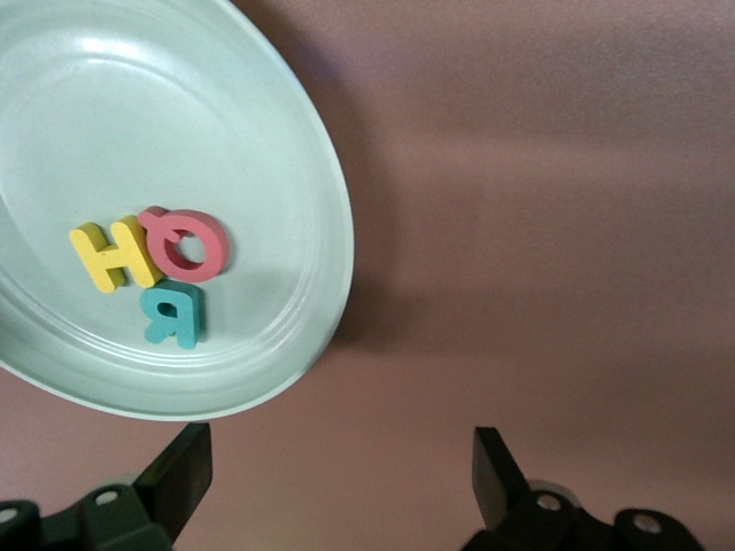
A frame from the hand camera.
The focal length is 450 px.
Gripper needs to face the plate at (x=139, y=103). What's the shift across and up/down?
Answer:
Approximately 7.8 cm to the left and 12.9 cm up.
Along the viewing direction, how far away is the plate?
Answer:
The plate sits about 16.9 cm away.
